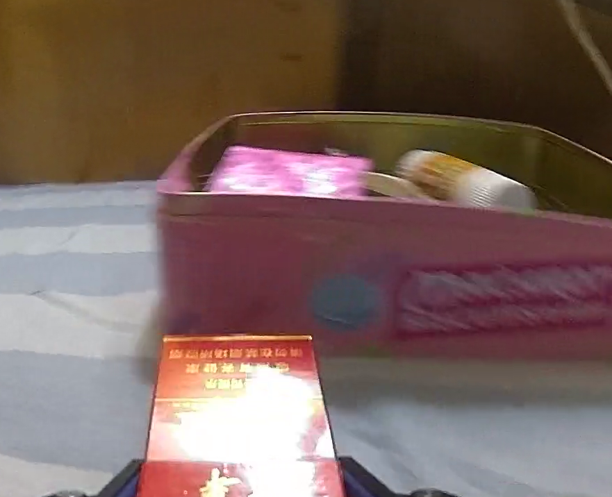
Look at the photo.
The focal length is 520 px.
In camera coordinates, pixel x=557, y=46 has a depth of 47.5 centimeters.
Ranking pixel x=74, y=190 and pixel x=408, y=312 by depth, the farther comes out as pixel x=74, y=190.
Of pixel x=18, y=142 and pixel x=606, y=466, the one in front from the camera's view is pixel x=606, y=466.
Of the two, pixel x=198, y=62 and pixel x=150, y=358, the one nearest the camera is pixel x=150, y=358.
